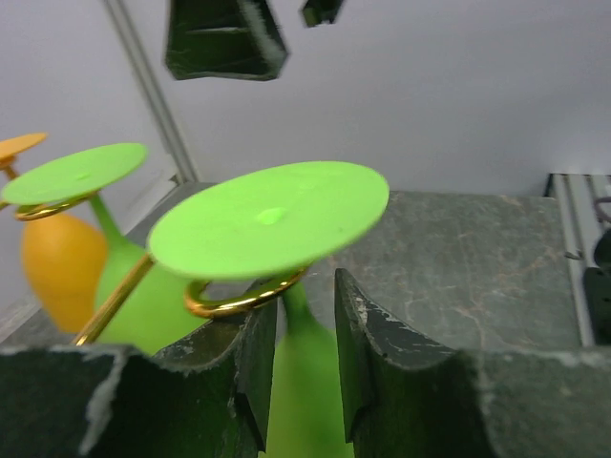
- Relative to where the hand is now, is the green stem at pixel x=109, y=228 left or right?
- For the green stem at pixel x=109, y=228, it's left.
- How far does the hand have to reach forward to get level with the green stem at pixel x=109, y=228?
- About 65mm.
